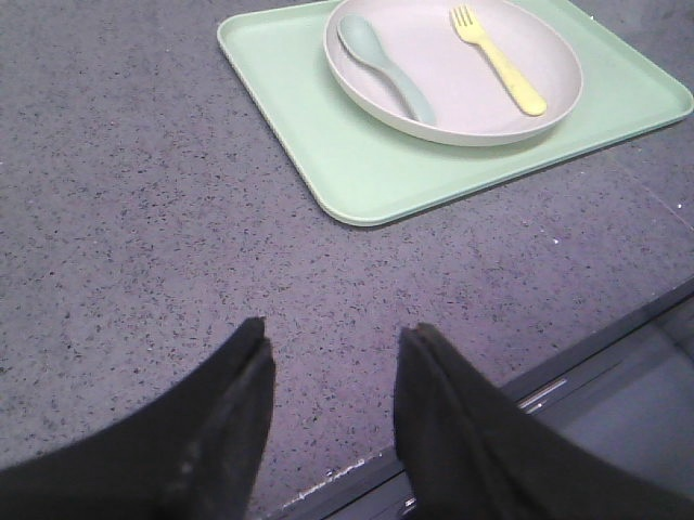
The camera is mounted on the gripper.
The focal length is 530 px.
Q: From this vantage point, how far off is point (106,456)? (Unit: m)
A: 0.060 metres.
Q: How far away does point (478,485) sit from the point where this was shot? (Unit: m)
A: 0.078 metres.
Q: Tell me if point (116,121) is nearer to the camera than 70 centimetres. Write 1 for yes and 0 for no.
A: 1
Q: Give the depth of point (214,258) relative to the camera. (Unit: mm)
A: 340 millimetres.
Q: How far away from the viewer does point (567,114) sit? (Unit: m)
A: 0.432 metres.
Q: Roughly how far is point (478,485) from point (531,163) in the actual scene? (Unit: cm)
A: 38.4 centimetres.
